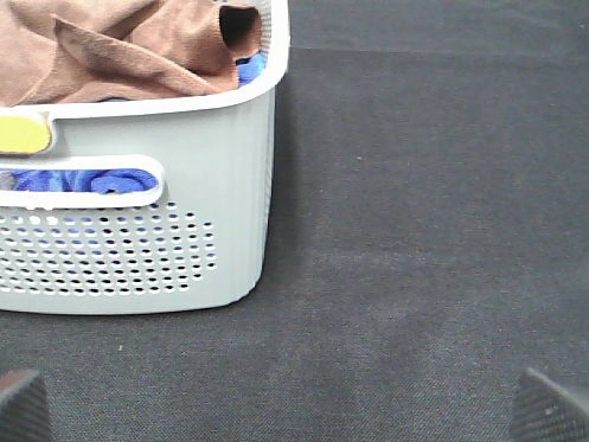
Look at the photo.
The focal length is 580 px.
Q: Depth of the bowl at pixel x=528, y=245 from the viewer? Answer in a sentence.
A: I don't see a bowl.
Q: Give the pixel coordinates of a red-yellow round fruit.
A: There isn't a red-yellow round fruit in this view.
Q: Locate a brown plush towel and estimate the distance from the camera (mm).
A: x=108, y=53, 439 millimetres
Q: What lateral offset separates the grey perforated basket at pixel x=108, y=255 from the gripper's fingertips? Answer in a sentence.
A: Compared with the fingertips, the grey perforated basket at pixel x=108, y=255 sits off to the side by 107 millimetres left.
